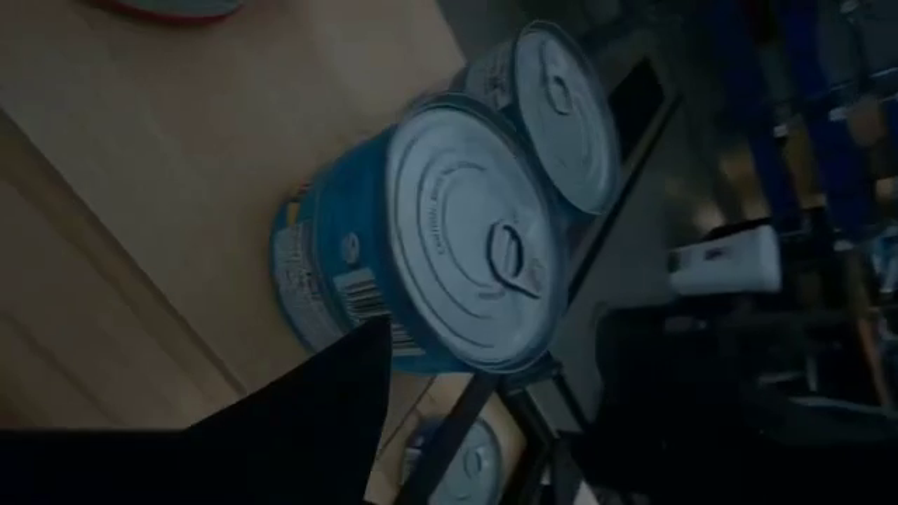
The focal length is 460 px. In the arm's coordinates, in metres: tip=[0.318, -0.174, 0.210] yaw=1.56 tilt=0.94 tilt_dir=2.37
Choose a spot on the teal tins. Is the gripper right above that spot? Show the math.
Teal tins: at (420, 240)
Spot straight below the gripper: (447, 338)
Error right in the image ≈ -0.009 m
Error up in the image ≈ 0.026 m
Image right, in the arm's axes = (cos(yaw), sin(yaw)) = (cos(1.56), sin(1.56)) = (0.011, 1.000)
Image up, in the arm's axes = (-sin(yaw), cos(yaw)) = (-1.000, 0.011)
Move = error right · image right + error up · image up = -0.009 · (0.011, 1.000) + 0.026 · (-1.000, 0.011) = (-0.026, -0.009) m
Target = tip + move = (0.318, -0.174) + (-0.026, -0.009) = (0.292, -0.183) m
Distance to move = √((-0.026)² + (-0.009)²) = 0.028 m
Lined up (within 0.02 m)? 0.028 ≥ 0.02, so no
